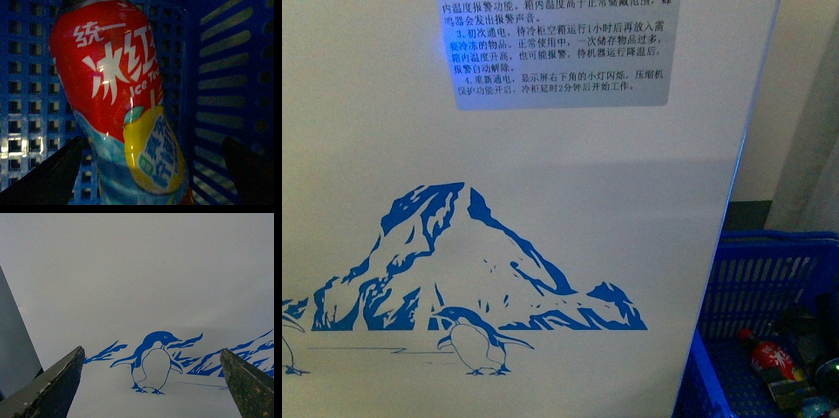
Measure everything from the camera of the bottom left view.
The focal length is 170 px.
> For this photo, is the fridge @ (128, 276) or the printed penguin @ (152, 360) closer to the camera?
the fridge
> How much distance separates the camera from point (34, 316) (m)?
~0.229m
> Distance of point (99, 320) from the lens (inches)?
~8.6in
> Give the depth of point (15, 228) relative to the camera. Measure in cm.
~17.9cm
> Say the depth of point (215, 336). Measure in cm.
~21.1cm
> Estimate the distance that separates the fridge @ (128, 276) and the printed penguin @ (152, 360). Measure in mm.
~121mm
